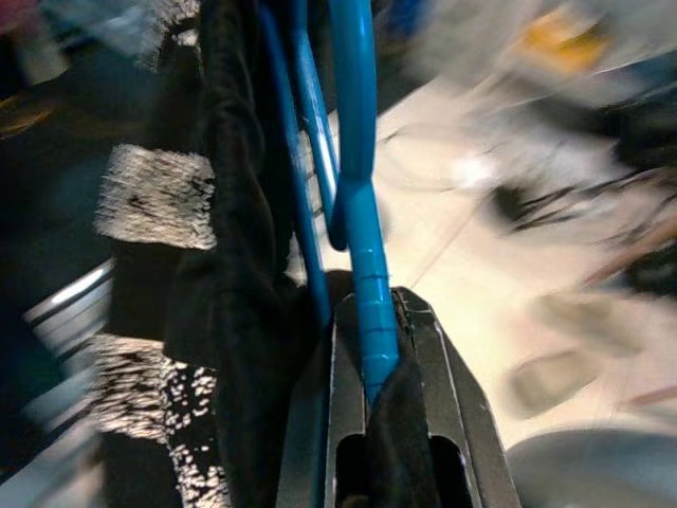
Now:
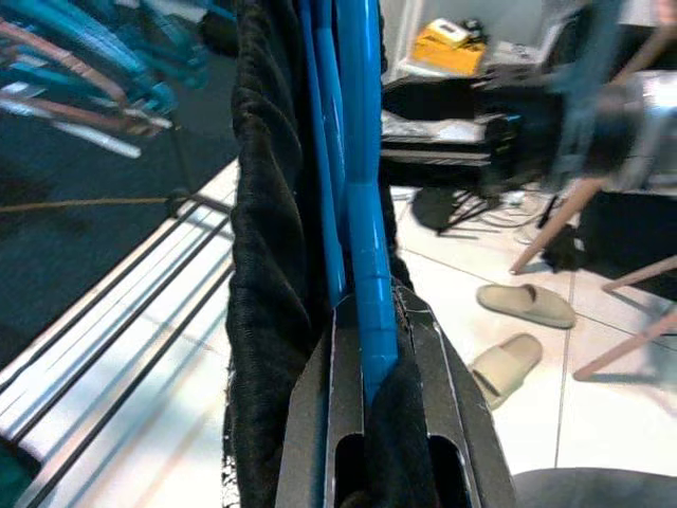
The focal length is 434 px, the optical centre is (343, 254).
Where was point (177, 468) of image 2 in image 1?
hidden
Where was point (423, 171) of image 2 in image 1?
moved
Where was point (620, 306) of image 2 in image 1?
out of view
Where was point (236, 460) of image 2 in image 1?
on the gripper
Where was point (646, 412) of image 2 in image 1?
out of view
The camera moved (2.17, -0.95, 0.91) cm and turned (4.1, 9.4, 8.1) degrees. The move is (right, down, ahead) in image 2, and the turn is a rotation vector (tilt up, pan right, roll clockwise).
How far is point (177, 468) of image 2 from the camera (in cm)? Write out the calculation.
In image 1: hidden, so can't triangulate
Estimated depth ≈ 80.0 cm
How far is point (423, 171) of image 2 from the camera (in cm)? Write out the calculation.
In image 1: it moved, so can't triangulate
Estimated depth ≈ 21.3 cm
